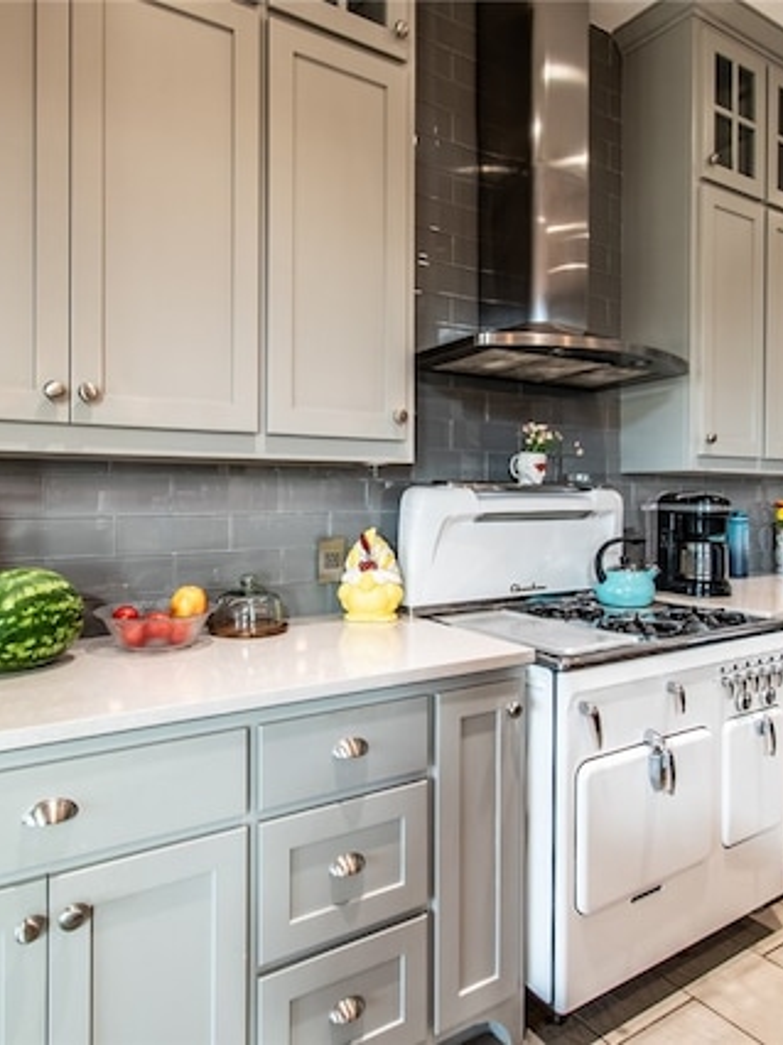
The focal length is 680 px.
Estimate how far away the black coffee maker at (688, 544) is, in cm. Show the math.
Endpoints: (692, 492), (692, 595)
Actual span: about 37.9 cm
Apparent span = 595 - 492 = 103 px
Depth = focal length * actual span / apparent span = 680 * 37.9 / 103 = 250.2 cm
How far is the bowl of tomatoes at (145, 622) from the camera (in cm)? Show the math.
Endpoints: (100, 618), (206, 593)
Actual span: about 23.9 cm
Apparent span = sqrt((206 - 100)^2 + (618 - 593)^2) = 109 px
Depth = focal length * actual span / apparent span = 680 * 23.9 / 109 = 149.1 cm
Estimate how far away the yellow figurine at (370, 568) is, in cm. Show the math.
Endpoints: (371, 527), (371, 622)
Actual span: about 26.1 cm
Apparent span = 622 - 527 = 95 px
Depth = focal length * actual span / apparent span = 680 * 26.1 / 95 = 186.8 cm
